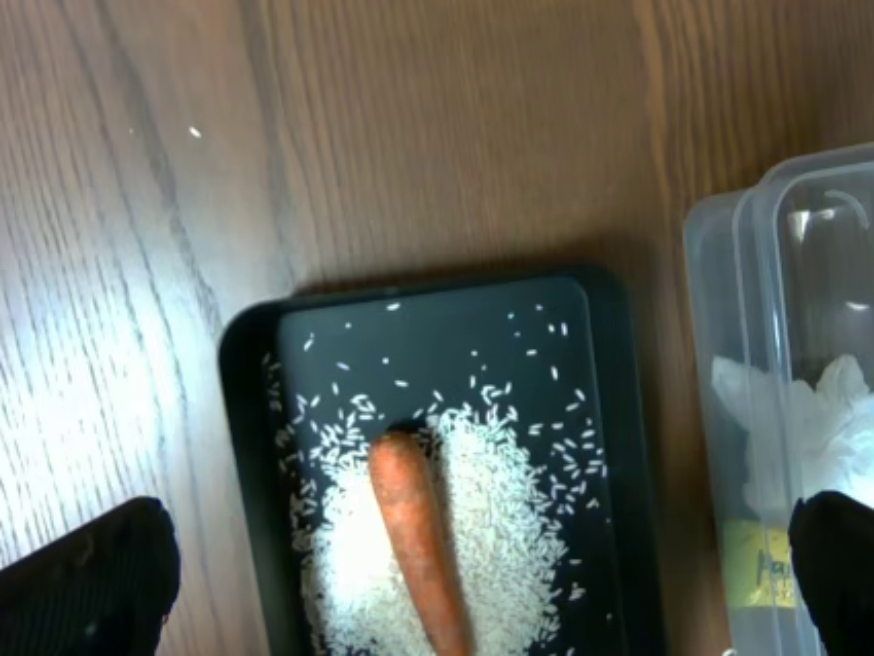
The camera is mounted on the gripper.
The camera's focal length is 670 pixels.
The horizontal offset in the image from the tool tip to the carrot is 3.6 cm left.
Measured sideways from the fingers, the position of the black tray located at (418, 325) is 3.0 cm left.
The carrot sits 31.8 cm from the camera.
